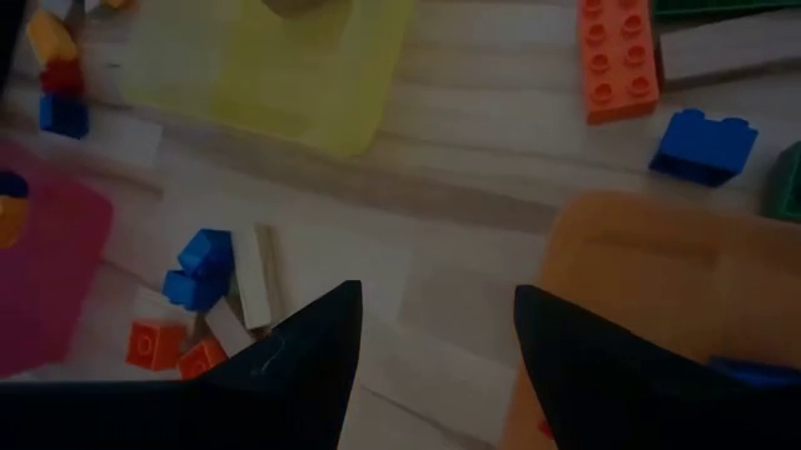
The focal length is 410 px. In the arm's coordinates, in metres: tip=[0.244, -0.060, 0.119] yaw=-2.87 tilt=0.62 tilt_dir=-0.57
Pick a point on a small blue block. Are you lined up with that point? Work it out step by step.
Small blue block: pixel (705, 145)
Spot straight below the gripper: (526, 280)
Offset right in the image ≈ 0.082 m
Offset up in the image ≈ 0.060 m
Image right, in the arm's axes = (cos(yaw), sin(yaw)) = (cos(-2.87), sin(-2.87)) = (-0.963, -0.268)
Image up, in the arm's axes = (-sin(yaw), cos(yaw)) = (0.268, -0.963)
Move = offset right * image right + offset up * image up = 0.082 * (-0.963, -0.268) + 0.060 * (0.268, -0.963) = (-0.063, -0.080) m
Target = tip + move = (0.244, -0.060) + (-0.063, -0.080) = (0.181, -0.140) m
Length of the move = sqrt((-0.063)^2 + (-0.080)^2) = 0.102 m
Lined up (within 0.02 m)? 0.102 >= 0.02, so no
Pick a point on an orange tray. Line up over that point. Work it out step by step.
Orange tray: pixel (685, 270)
Spot straight below the gripper: (526, 280)
Offset right in the image ≈ 0.076 m
Offset up in the image ≈ 0.006 m
Image right, in the arm's axes = (cos(yaw), sin(yaw)) = (cos(-2.87), sin(-2.87)) = (-0.963, -0.268)
Image up, in the arm's axes = (-sin(yaw), cos(yaw)) = (0.268, -0.963)
Move = offset right * image right + offset up * image up = 0.076 * (-0.963, -0.268) + 0.006 * (0.268, -0.963) = (-0.072, -0.026) m
Target = tip + move = (0.244, -0.060) + (-0.072, -0.026) = (0.172, -0.086) m
Length of the move = sqrt((-0.072)^2 + (-0.026)^2) = 0.077 m
Lined up before the move (within 0.02 m)? 0.077 >= 0.02, so no
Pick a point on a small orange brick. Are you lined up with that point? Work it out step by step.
Small orange brick: pixel (157, 339)
Spot straight below the gripper: (526, 280)
Offset right in the image ≈ -0.250 m
Offset up in the image ≈ -0.047 m
Image right, in the arm's axes = (cos(yaw), sin(yaw)) = (cos(-2.87), sin(-2.87)) = (-0.963, -0.268)
Image up, in the arm's axes = (-sin(yaw), cos(yaw)) = (0.268, -0.963)
Move = offset right * image right + offset up * image up = -0.250 * (-0.963, -0.268) + (-0.047) * (0.268, -0.963) = (0.228, 0.112) m
Target = tip + move = (0.244, -0.060) + (0.228, 0.112) = (0.472, 0.052) m
Length of the move = sqrt(0.228^2 + 0.112^2) = 0.254 m
Lined up (within 0.02 m)? 0.254 >= 0.02, so no
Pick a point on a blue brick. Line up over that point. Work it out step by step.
Blue brick: pixel (193, 293)
Spot straight below the gripper: (526, 280)
Offset right in the image ≈ -0.222 m
Offset up in the image ≈ -0.013 m
Image right, in the arm's axes = (cos(yaw), sin(yaw)) = (cos(-2.87), sin(-2.87)) = (-0.963, -0.268)
Image up, in the arm's axes = (-sin(yaw), cos(yaw)) = (0.268, -0.963)
Move = offset right * image right + offset up * image up = -0.222 * (-0.963, -0.268) + (-0.013) * (0.268, -0.963) = (0.210, 0.072) m
Target = tip + move = (0.244, -0.060) + (0.210, 0.072) = (0.454, 0.012) m
Length of the move = sqrt(0.210^2 + 0.072^2) = 0.222 m
Lined up before the move (within 0.02 m)? 0.222 >= 0.02, so no
